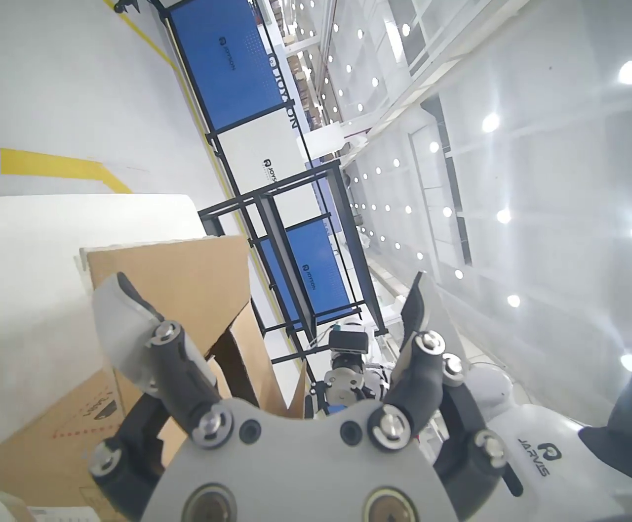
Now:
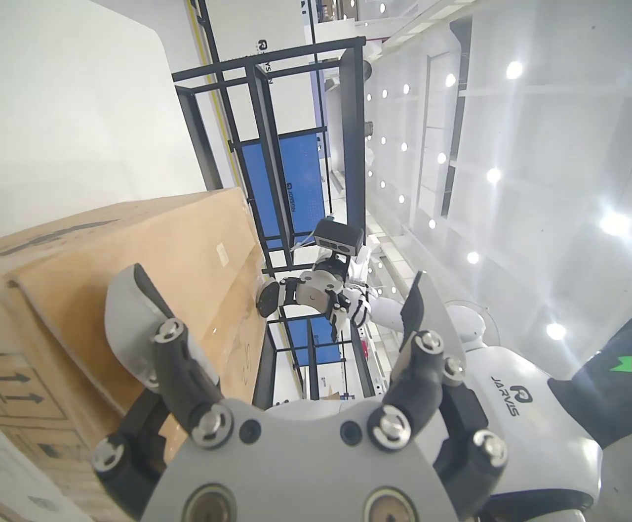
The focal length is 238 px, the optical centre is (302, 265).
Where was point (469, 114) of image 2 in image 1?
[461, 170]
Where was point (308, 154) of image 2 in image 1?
[318, 234]
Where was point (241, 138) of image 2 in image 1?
[258, 235]
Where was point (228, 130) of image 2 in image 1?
[249, 229]
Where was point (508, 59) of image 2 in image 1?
[483, 115]
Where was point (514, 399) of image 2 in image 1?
[542, 458]
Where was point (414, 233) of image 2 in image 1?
[443, 287]
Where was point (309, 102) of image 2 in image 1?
[313, 194]
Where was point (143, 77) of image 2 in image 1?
[181, 230]
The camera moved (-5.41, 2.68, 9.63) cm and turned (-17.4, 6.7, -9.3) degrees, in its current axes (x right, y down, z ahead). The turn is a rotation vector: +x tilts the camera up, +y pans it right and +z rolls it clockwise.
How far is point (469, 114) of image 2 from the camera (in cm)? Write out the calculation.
In image 1: (461, 170)
Lens distortion: too large to triangulate
Estimated depth ≈ 412.0 cm
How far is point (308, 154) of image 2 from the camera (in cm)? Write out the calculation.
In image 1: (318, 234)
Lens distortion: small
Corrected for the turn = (318, 234) rotated by (17.4, -6.7, 9.3) degrees = (302, 156)
Parallax in x = 302 - 308 = -6 px, too small to triangulate
Estimated depth ≈ 278.8 cm
